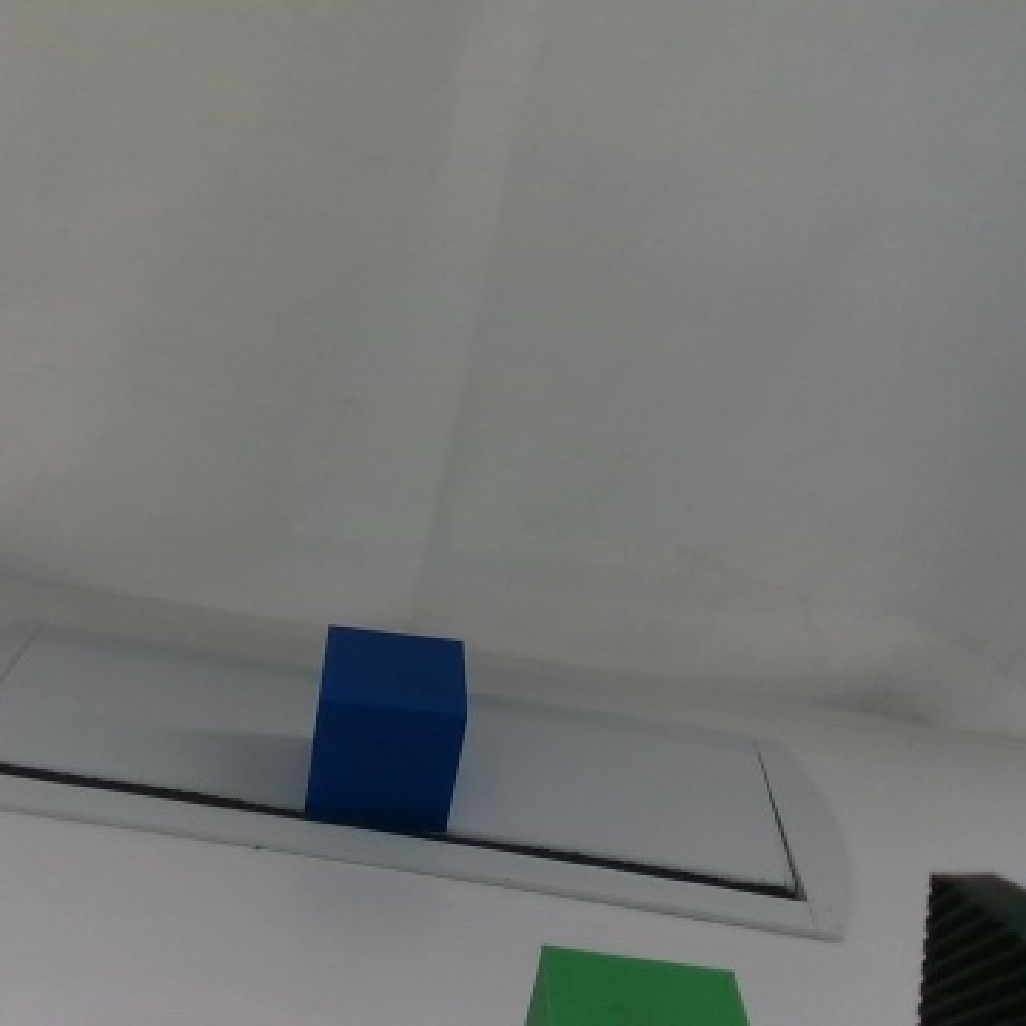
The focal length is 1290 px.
1. Set the gripper width for the blue cube at (389, 725): how wide is it? Roughly is fine.
roughly 0.05 m
2. Need depth of the grey-framed plate at (104, 748) from the camera. Roughly is fine.
The grey-framed plate at (104, 748) sits about 0.44 m away.
3. Along the viewing direction, how far away is the blue cube at (389, 725)? Roughly is fine.
Maybe 0.41 m.
